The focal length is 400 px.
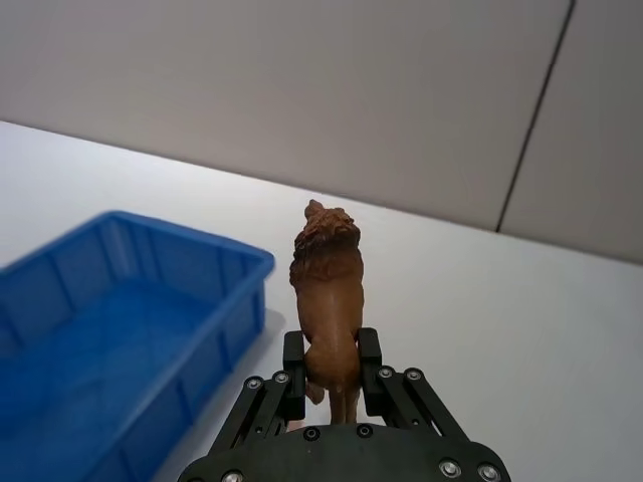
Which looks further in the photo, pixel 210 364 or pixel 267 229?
pixel 267 229

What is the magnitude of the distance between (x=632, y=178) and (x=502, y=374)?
0.279 m

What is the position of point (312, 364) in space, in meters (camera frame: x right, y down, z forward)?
(-0.003, 0.049, 0.159)

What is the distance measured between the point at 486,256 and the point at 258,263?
28.1cm

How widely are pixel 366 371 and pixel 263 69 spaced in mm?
467

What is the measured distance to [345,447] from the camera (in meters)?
0.107

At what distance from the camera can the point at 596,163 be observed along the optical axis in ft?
1.410

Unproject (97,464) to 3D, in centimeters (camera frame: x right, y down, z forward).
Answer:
(-10.3, 10.4, 18.3)

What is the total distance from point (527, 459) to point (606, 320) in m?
0.191

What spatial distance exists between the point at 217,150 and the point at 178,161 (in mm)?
83

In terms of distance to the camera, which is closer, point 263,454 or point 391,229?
point 263,454

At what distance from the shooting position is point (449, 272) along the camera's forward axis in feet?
1.416

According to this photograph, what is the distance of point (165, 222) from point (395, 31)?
0.324 meters

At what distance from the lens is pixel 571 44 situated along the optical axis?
1.271 feet

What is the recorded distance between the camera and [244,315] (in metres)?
0.304

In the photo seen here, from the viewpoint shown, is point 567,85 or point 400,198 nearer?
point 567,85

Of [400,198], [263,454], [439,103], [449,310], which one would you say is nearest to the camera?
[263,454]

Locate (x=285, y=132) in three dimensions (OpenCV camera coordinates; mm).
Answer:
(-47, -154, 554)

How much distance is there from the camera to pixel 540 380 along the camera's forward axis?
1.039 ft

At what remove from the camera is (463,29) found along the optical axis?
0.415 m

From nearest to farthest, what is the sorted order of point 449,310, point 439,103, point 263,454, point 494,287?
point 263,454
point 449,310
point 494,287
point 439,103

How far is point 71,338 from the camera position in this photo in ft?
1.064

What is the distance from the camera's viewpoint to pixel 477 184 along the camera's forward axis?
492 millimetres
